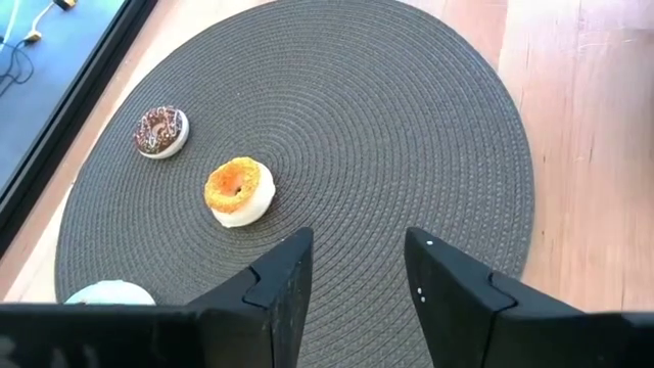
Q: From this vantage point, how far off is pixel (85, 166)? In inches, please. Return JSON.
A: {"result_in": 12.3}
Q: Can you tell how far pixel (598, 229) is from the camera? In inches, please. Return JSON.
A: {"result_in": 6.9}
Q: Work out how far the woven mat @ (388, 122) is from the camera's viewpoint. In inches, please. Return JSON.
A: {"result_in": 9.4}
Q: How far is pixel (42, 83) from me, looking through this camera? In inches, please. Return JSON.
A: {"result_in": 94.7}
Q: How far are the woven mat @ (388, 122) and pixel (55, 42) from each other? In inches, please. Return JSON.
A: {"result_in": 134.0}
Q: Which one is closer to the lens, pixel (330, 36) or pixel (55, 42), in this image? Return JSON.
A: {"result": "pixel (330, 36)"}
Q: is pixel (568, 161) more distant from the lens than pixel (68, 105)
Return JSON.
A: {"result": false}
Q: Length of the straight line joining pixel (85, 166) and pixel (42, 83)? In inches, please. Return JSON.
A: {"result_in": 114.5}
